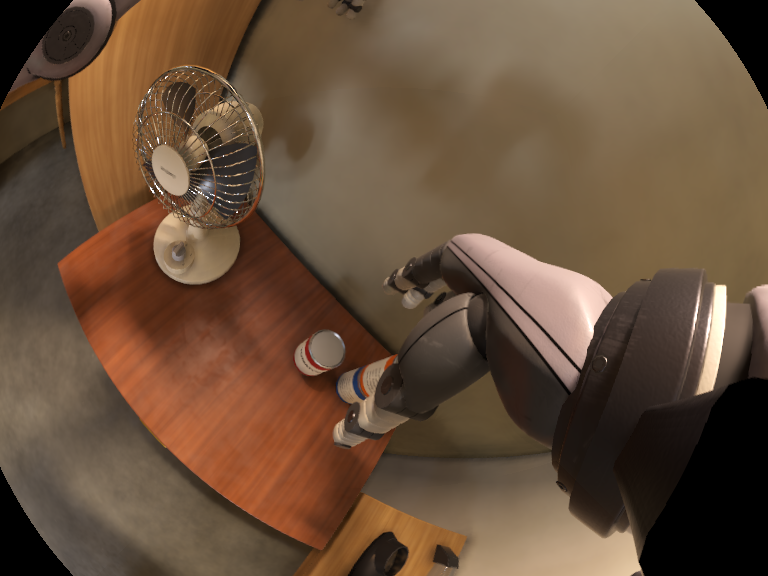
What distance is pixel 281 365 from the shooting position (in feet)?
1.563

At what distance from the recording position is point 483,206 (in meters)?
0.362

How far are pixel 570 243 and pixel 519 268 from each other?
363 mm

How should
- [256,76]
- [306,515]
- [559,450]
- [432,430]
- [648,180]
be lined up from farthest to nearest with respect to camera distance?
[432,430], [256,76], [306,515], [648,180], [559,450]

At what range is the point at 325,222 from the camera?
20.75 inches

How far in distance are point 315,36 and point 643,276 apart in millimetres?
704

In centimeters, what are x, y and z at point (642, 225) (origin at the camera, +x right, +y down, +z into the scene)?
(39.4, -9.5, 23.7)

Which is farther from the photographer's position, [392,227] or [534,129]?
[392,227]

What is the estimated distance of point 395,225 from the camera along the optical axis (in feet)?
1.496

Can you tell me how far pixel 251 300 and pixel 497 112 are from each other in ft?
1.845

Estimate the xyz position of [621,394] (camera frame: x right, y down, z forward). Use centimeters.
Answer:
(3.6, 1.6, 2.5)

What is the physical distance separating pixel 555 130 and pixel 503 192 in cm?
12.7

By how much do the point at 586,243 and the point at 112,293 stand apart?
851 mm

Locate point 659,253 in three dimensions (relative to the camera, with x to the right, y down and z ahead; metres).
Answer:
(0.445, -0.056, 0.235)

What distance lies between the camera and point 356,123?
0.370 metres

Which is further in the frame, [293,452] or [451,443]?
[451,443]

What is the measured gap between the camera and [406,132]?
1.138 feet

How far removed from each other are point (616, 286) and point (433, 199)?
356 mm

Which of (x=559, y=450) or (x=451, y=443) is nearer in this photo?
(x=559, y=450)

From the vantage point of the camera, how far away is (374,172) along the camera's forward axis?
412 millimetres

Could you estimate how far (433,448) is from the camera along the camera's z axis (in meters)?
0.982

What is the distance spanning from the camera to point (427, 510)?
2.576ft

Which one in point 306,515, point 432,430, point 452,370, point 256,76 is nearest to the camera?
point 452,370
